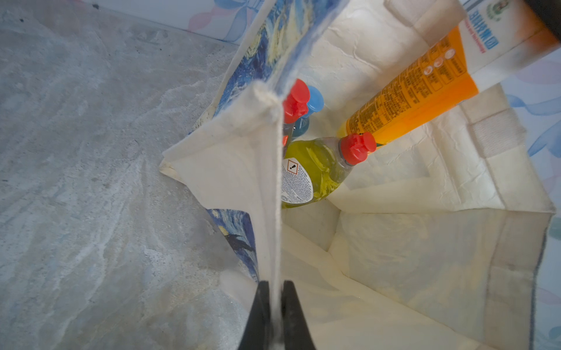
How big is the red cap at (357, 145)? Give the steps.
True span: about 2.8 cm
Opposite edges: (352, 134), (364, 160)
Span in the image = sqrt((364 - 352)^2 + (160 - 134)^2) = 29 px
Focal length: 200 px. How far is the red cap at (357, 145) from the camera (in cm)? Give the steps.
Depth = focal length * true span / span in the image = 200 * 2.8 / 29 = 19.3 cm
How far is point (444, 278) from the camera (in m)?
0.23
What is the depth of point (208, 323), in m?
0.26
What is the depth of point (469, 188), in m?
0.24
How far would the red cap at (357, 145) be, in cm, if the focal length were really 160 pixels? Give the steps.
Depth = focal length * true span / span in the image = 160 * 2.8 / 29 = 15.4 cm
